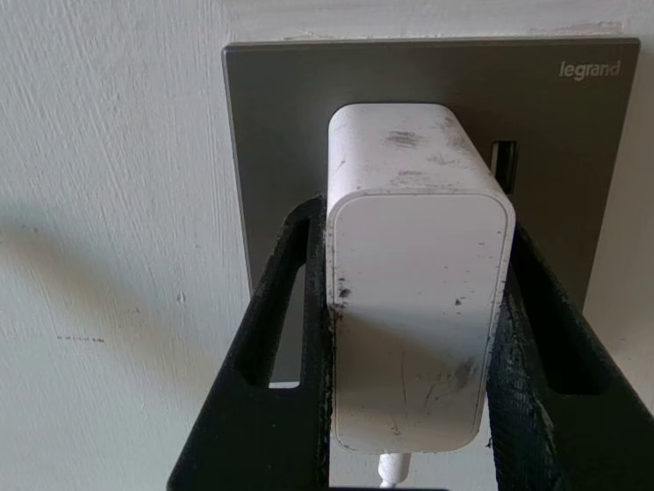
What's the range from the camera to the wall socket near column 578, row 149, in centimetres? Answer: Roughly 12.4 cm.
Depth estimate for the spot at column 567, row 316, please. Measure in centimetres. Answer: Roughly 8.9 cm.
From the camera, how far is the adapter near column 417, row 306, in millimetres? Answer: Roughly 99 mm.
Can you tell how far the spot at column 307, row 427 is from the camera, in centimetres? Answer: Roughly 7.3 cm.
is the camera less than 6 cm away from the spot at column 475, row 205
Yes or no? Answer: No.
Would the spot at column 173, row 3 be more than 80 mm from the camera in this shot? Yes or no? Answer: Yes.
